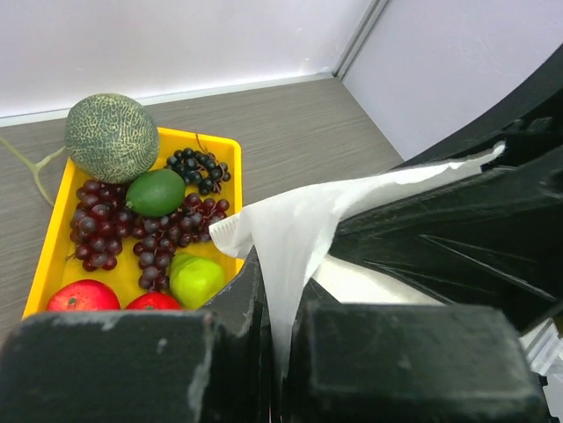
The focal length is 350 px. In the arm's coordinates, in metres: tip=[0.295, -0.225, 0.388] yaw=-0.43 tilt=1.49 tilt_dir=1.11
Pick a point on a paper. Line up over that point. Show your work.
Paper: pixel (309, 220)
Spot straight below the gripper: (274, 255)
Offset right in the picture ≈ 0.000 m
Offset up in the picture ≈ -0.004 m
Picture right, in the arm's axes = (cos(yaw), sin(yaw)) = (cos(-0.43), sin(-0.43)) = (0.909, -0.417)
Picture up, in the arm's axes = (-sin(yaw), cos(yaw)) = (0.417, 0.909)
Move = offset right × picture right + offset up × picture up = 0.000 × (0.909, -0.417) + (-0.004) × (0.417, 0.909) = (-0.002, -0.004) m
New position = tip + move = (0.295, -0.225) + (-0.002, -0.004) = (0.293, -0.229) m
Length of the move = √((-0.002)² + (-0.004)²) = 0.004 m
Already lined up (within 0.02 m)? 0.004 < 0.02, so yes
